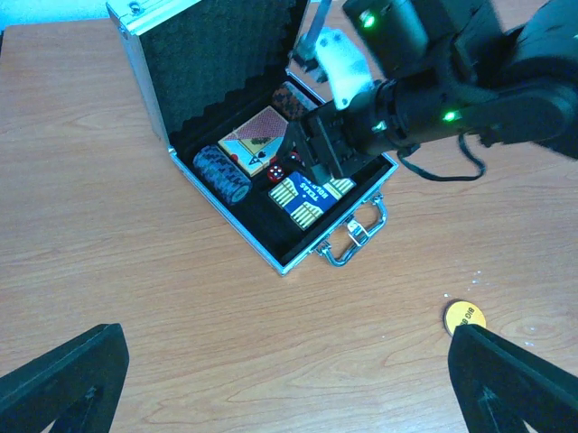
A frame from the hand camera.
How far forward along the gripper's axis does the case handle @ 356,236 sit relative to the gripper's fingertips? Tell me briefly.
Answer:
Approximately 31.5 centimeters.
Is the case handle @ 356,236 leftward or rightward of the gripper? Tell me briefly.
Answer:
For the case handle @ 356,236, it's right.
